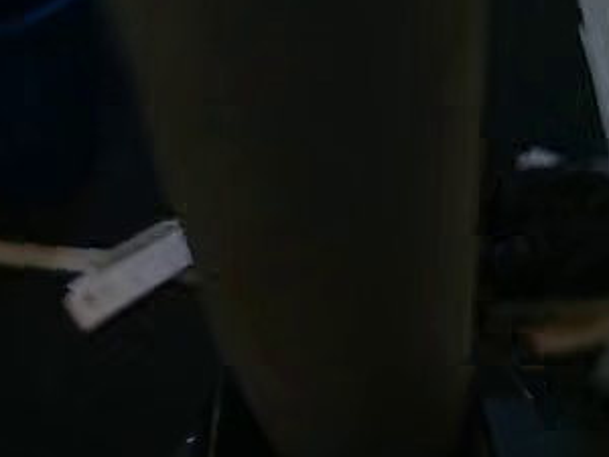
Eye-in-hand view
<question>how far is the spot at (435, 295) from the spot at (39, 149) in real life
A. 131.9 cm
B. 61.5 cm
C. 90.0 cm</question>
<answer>C</answer>
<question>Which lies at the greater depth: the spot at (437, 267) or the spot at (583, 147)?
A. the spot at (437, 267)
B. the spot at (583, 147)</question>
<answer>B</answer>
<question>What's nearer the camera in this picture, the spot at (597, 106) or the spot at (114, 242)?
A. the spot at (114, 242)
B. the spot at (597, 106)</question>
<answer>A</answer>
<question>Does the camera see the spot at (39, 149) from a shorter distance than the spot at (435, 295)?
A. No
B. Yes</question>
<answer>A</answer>
